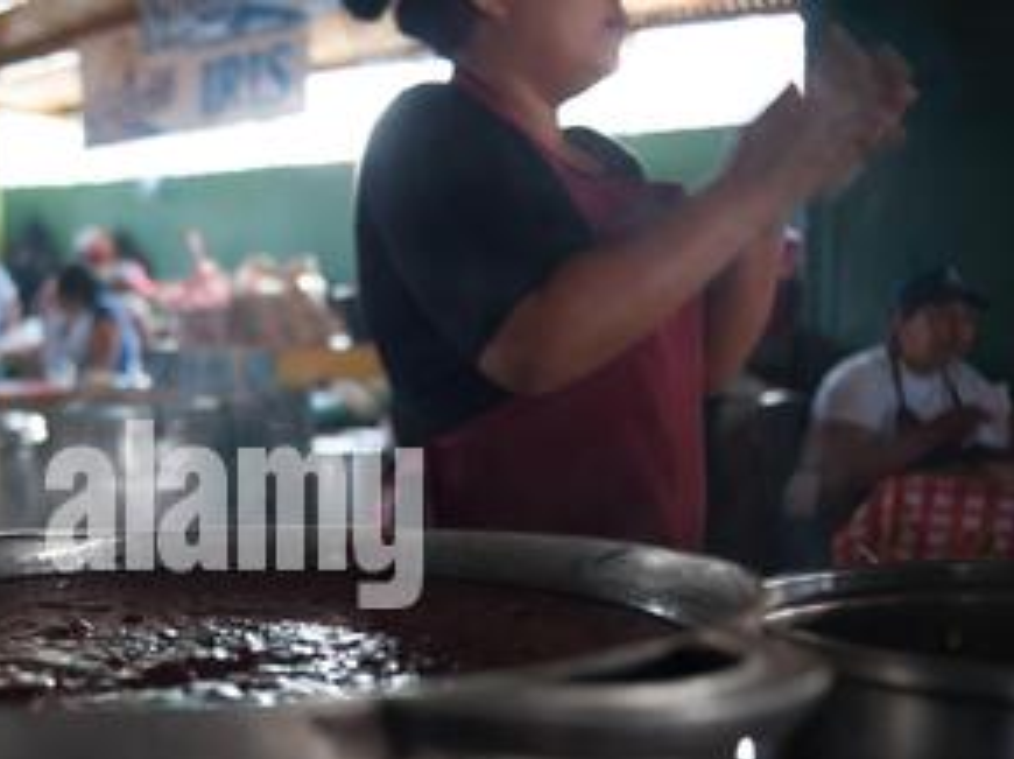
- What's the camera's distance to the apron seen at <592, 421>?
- The depth is 2.315 meters.
